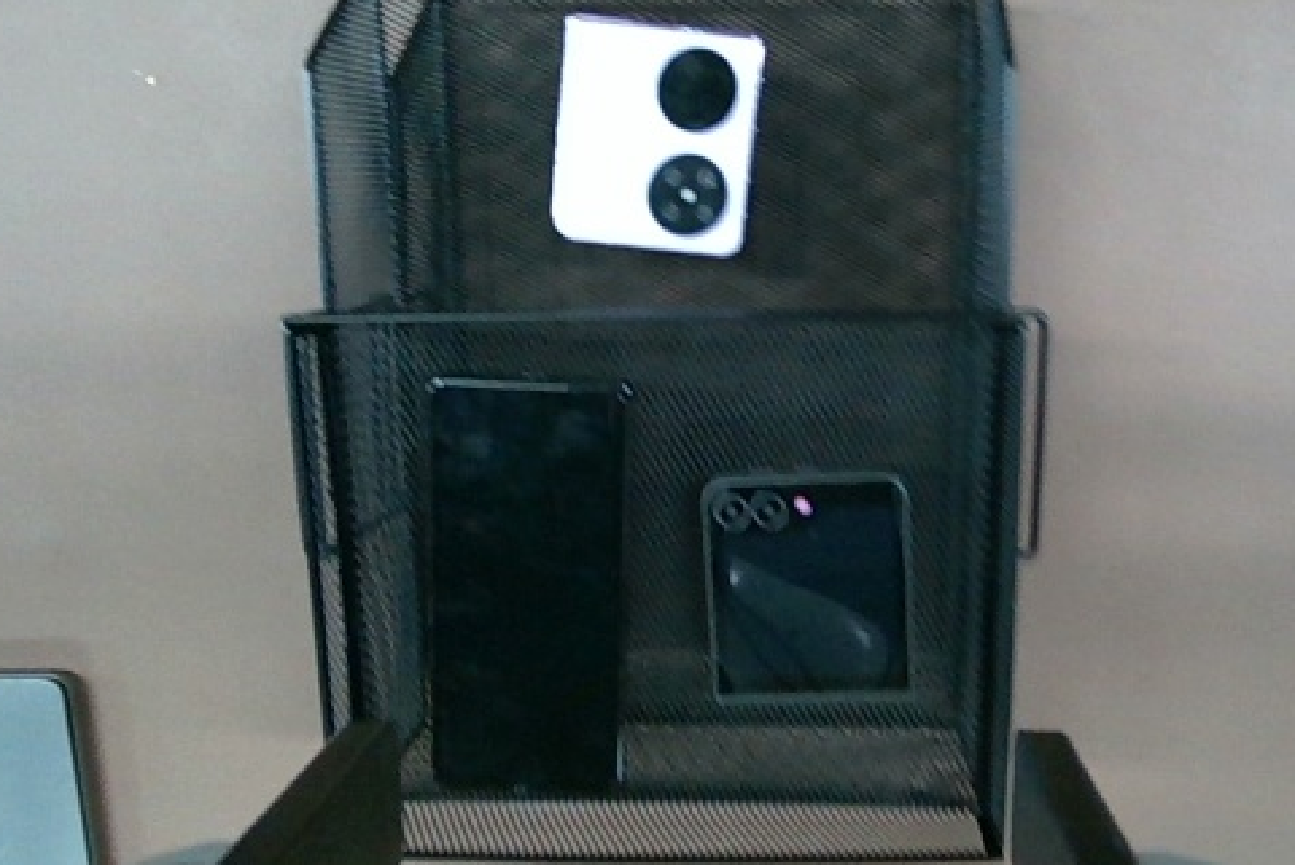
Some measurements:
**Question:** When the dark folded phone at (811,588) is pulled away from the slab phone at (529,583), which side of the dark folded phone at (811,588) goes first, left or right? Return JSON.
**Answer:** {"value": "right"}

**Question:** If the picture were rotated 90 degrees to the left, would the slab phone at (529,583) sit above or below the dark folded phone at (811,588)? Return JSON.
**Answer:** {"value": "below"}

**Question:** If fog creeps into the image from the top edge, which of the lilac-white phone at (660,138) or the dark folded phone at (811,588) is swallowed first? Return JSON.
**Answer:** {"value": "the lilac-white phone"}

